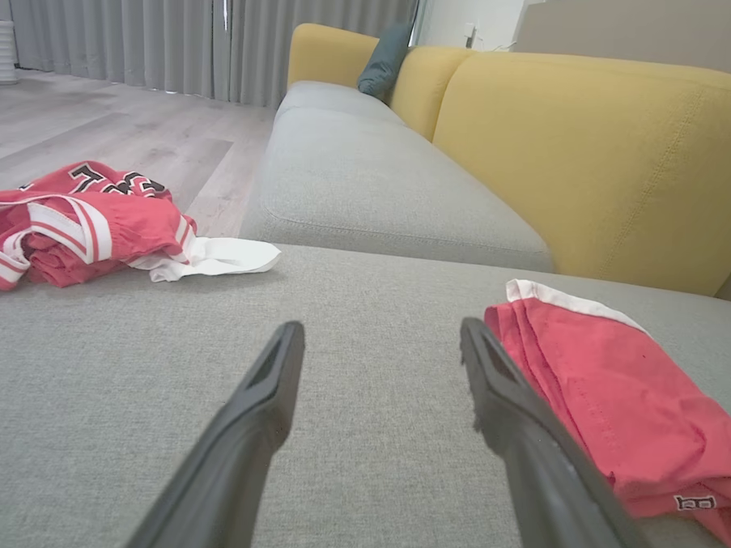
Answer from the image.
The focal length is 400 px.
1. Check the photo: how much farther is the spot at pixel x=346, y=225 than the spot at pixel x=91, y=459? Answer in centimetres. Roughly is fine.
44 centimeters.
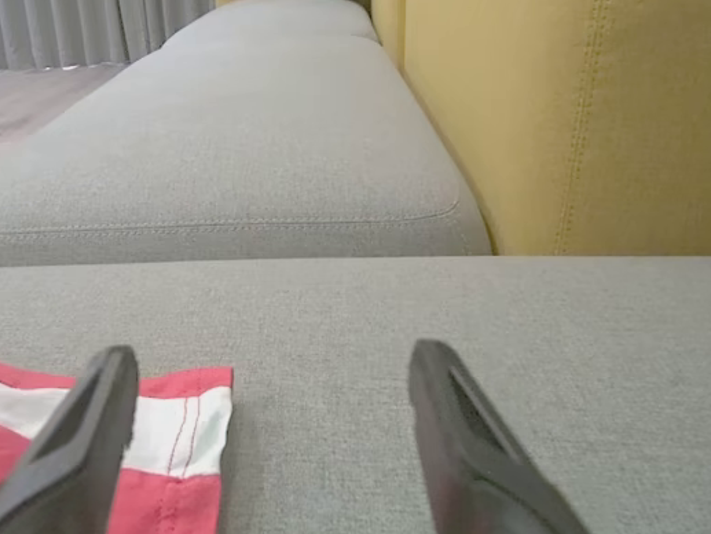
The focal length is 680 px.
2. Check the photo: how much farther is the spot at pixel x=145, y=19 than the spot at pixel x=10, y=98? Answer in centimetres. Roughly is fine.
68 centimeters.
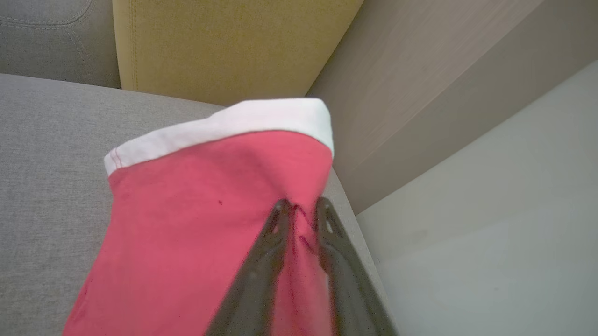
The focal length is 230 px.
3. Check the photo: how much farther is the spot at pixel x=248, y=78 than the spot at pixel x=78, y=179? Answer in centimetres. Roughly is fine.
18 centimeters.
